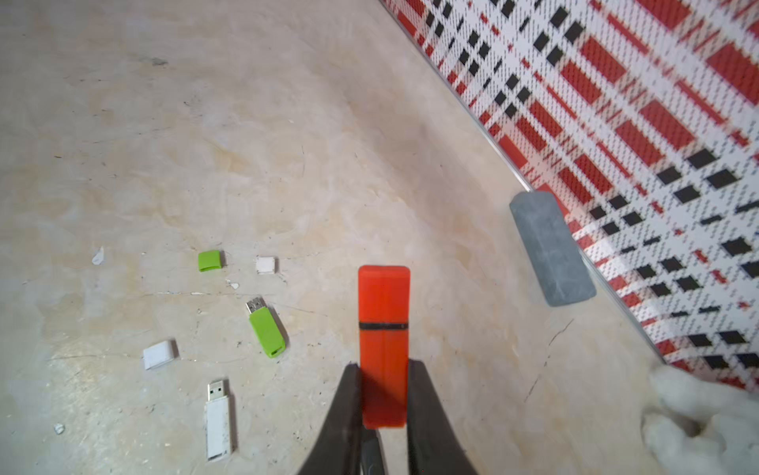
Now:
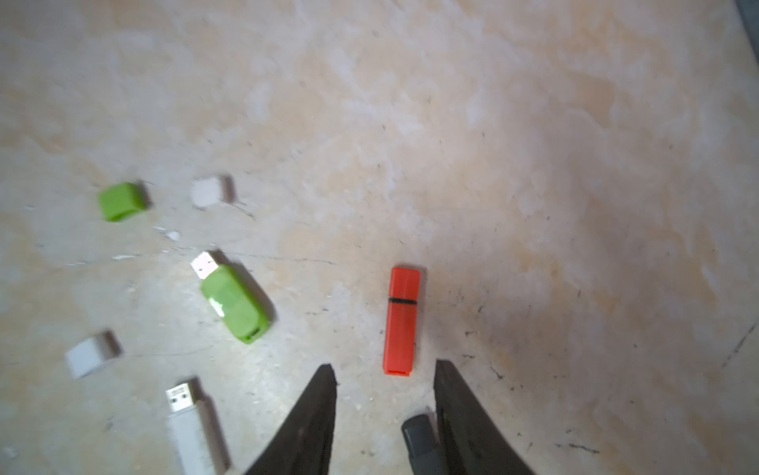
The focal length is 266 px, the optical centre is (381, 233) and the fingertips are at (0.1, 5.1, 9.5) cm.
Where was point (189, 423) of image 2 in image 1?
[220, 408]
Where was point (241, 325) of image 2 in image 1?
[270, 346]
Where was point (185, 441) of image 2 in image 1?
[213, 421]
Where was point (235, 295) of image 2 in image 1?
[270, 326]
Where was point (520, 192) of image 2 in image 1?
[428, 293]
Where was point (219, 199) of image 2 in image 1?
[272, 269]
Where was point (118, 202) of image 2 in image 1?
[211, 261]
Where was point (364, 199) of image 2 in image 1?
[350, 284]
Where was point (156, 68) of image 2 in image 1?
[248, 195]
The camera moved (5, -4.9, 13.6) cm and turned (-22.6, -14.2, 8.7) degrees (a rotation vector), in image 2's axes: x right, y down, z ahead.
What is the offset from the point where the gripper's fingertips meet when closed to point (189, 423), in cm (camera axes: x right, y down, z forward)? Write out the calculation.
Same point in image 1: (220, 408)
Lens distortion: small
With the camera's turn undone = (220, 408) rotated by (22.6, 14.2, -8.7) degrees = (331, 287)
Disparity in x = 331 - 189 = 142 px
Pixels from centre = 331 - 381 = -50 px
Depth = (focal length × move right - pixels from centre × move ahead) / disparity = (266 × 5 - (-50) × 13.6) / 142 = (1330 - (-680)) / 142 = 2010 / 142 = 14.2 cm
Right of the camera ≈ -10.3 cm
Down from the camera ≈ 9.5 cm
Offset = (right, down, depth) - fingertips = (-10.3, 9.5, 14.2) - (0.1, 5.1, 9.5) = (-10.4, 4.4, 4.7) cm
Between the fingers? no
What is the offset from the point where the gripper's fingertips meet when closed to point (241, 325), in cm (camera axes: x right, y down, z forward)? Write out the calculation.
Same point in image 1: (270, 346)
Lens distortion: small
With the camera's turn undone = (270, 346) rotated by (22.6, 14.2, -8.7) degrees = (356, 240)
Disparity in x = 356 - 241 = 115 px
Pixels from centre = 356 - 381 = -25 px
Depth = (focal length × move right - pixels from centre × move ahead) / disparity = (266 × 5 - (-25) × 13.6) / 115 = (1330 - (-340)) / 115 = 1670 / 115 = 14.5 cm
Right of the camera ≈ -7.7 cm
Down from the camera ≈ 4.7 cm
Offset = (right, down, depth) - fingertips = (-7.7, 4.7, 14.5) - (0.1, 5.1, 9.5) = (-7.8, -0.4, 5.0) cm
Between the fingers? no
